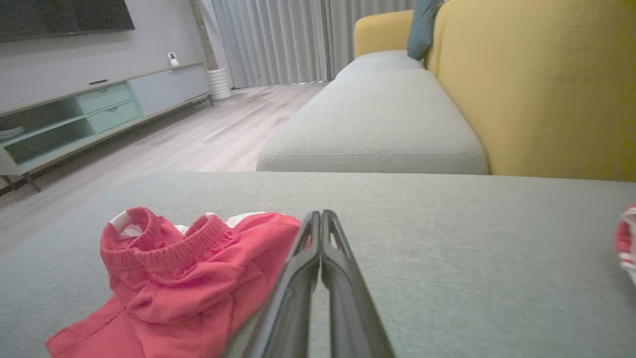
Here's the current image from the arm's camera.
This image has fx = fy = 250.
How far are pixel x=258, y=65 and the garment located at x=174, y=283 from each other? [m]
=> 4.11 m
Distance of pixel x=115, y=49 relative to pixel x=392, y=219? [m]
=> 3.01 m
Depth estimate for the garment located at x=174, y=283, please. [m]
=> 0.18 m
How much farther off is pixel x=115, y=49 than pixel x=130, y=169? [m]
=> 0.55 m
Give the depth of pixel x=392, y=219 relative to the camera. [m]
=> 0.28 m
Would you say pixel x=88, y=303 lies more than 0.1 m from where the camera is? (yes/no)
=> Yes
